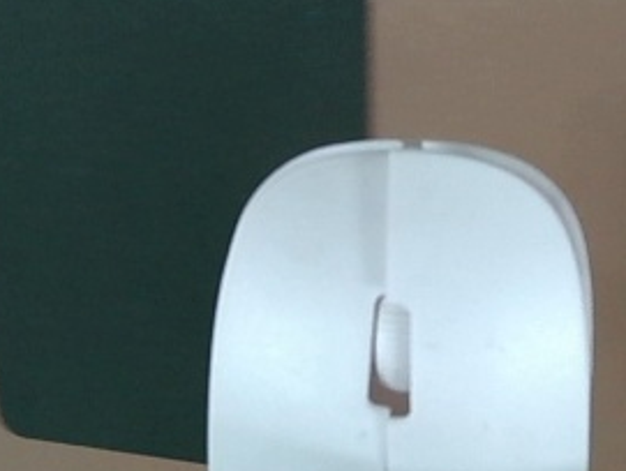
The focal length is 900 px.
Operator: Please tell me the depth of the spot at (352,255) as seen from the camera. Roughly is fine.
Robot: 14 centimetres
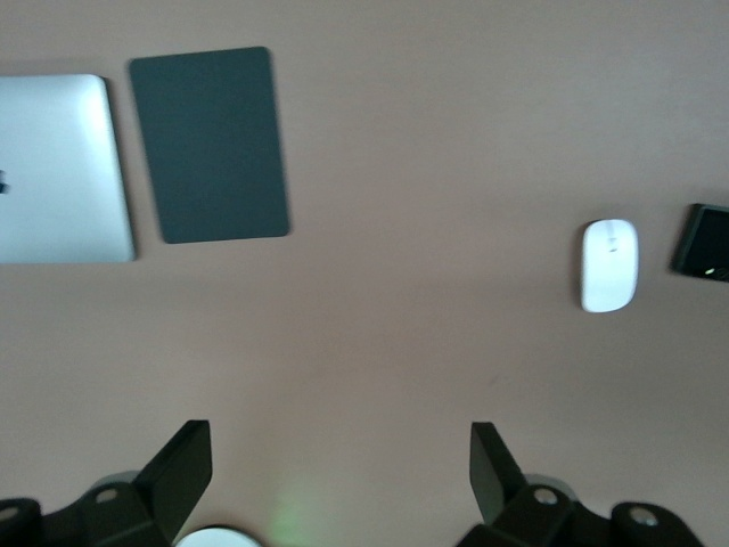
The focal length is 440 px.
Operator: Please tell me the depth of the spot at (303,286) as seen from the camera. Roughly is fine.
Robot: 55 centimetres
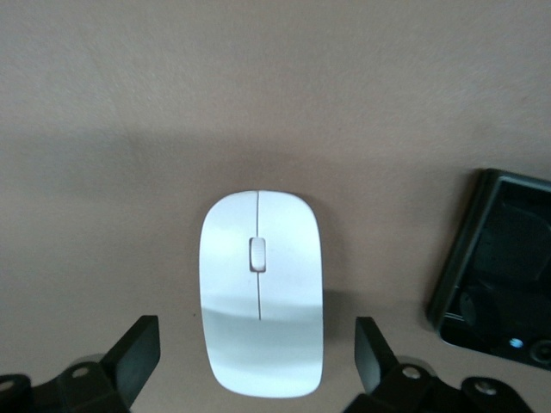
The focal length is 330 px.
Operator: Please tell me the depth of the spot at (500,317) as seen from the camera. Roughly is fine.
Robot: 15 centimetres
